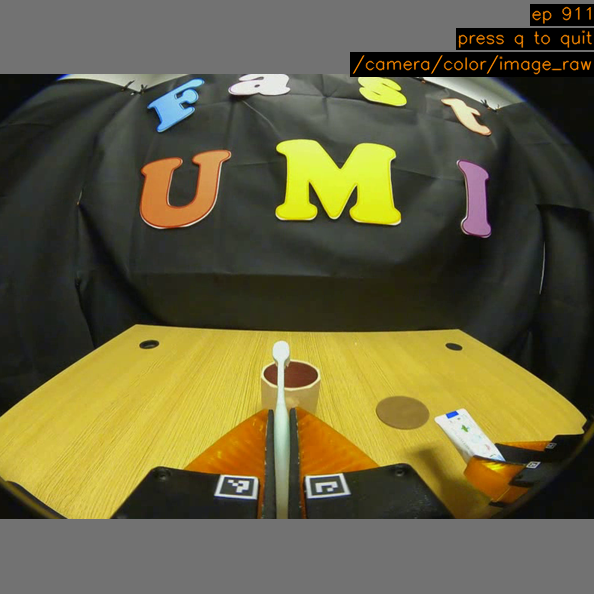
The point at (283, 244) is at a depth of 585 millimetres.
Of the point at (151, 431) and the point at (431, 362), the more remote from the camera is the point at (431, 362).
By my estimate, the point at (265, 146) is 552 millimetres from the camera.
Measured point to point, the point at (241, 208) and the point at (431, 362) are 625 millimetres apart.
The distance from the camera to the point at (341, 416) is 307 millimetres.
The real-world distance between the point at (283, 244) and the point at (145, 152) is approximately 596 millimetres.
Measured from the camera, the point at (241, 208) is 576 millimetres away.
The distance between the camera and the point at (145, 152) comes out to 528 millimetres.
